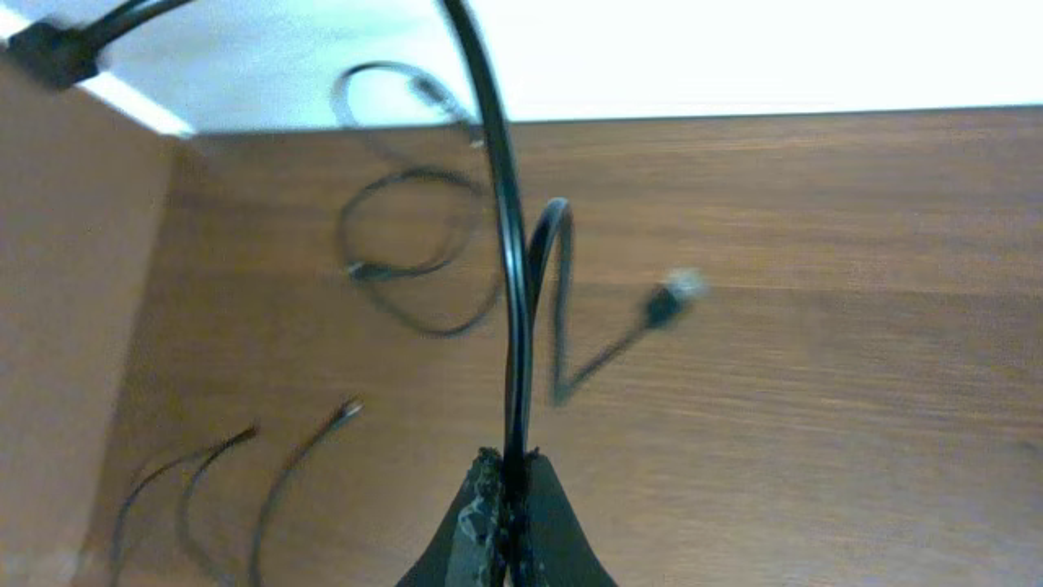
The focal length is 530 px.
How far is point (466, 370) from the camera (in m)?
0.44
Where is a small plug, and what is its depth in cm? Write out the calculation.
Pixel: (682, 287)
Edges: (645, 316), (700, 275)
Size in pixels = √((700 - 645)² + (316 - 275)²) = 69 px
True size ≈ 5.5 cm
Depth = focal length · true size / size in pixels = 530 · 5.5 / 69 = 42.2 cm
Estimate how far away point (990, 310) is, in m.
0.37
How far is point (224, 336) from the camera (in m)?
0.50
